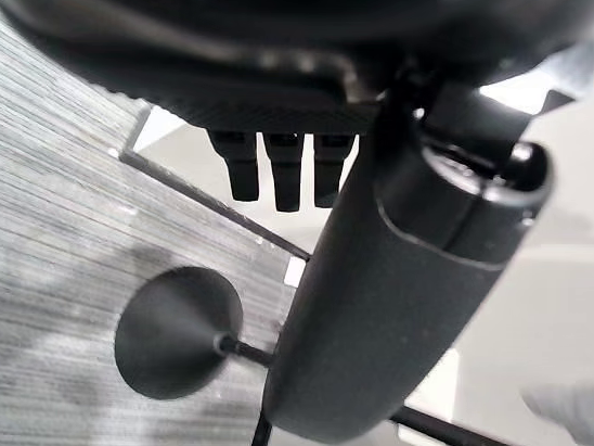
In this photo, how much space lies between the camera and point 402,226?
63mm

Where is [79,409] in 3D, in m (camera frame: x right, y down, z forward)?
(-0.378, 0.325, 0.577)

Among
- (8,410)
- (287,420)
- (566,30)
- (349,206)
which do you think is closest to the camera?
(566,30)

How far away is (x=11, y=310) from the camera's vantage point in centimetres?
53.1

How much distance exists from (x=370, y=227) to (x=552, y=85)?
0.125ft

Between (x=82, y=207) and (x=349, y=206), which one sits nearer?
(x=349, y=206)

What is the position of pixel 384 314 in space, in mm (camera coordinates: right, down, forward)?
(20, 21, 74)

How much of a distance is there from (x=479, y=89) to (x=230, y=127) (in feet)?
0.184

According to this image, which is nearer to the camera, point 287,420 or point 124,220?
point 287,420

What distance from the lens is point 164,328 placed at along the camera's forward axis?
2.096 feet

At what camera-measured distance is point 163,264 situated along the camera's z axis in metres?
0.685

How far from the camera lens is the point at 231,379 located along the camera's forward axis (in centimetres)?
77.1

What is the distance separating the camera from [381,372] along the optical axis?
0.275 ft

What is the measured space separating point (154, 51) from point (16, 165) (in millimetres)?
658

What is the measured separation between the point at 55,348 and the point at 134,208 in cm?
27.2

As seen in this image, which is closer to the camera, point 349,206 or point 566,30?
point 566,30

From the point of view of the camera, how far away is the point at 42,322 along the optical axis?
555mm

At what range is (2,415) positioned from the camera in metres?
0.510

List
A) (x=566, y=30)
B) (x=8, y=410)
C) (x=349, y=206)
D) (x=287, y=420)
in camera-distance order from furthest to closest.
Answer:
(x=8, y=410)
(x=287, y=420)
(x=349, y=206)
(x=566, y=30)

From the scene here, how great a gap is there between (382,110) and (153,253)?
0.688 metres

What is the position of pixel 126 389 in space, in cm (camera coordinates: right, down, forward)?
(-32.2, 31.4, 62.6)

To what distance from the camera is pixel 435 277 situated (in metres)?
0.067

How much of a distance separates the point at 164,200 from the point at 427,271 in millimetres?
700
